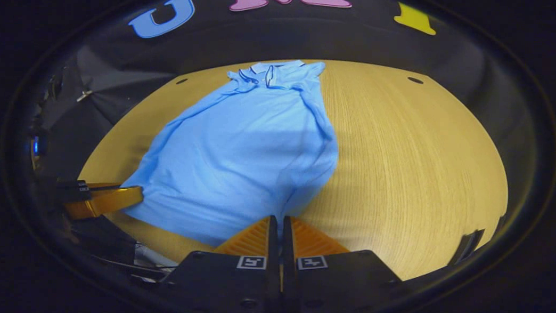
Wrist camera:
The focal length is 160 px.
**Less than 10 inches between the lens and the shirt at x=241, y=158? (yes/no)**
yes

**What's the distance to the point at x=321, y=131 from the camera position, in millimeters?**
about 234 millimeters

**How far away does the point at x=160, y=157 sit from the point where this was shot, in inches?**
about 9.1 inches

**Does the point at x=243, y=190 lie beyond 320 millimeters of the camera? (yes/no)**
no

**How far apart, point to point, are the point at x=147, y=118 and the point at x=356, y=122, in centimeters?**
about 61.3 centimeters

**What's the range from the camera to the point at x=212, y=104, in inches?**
about 13.0 inches

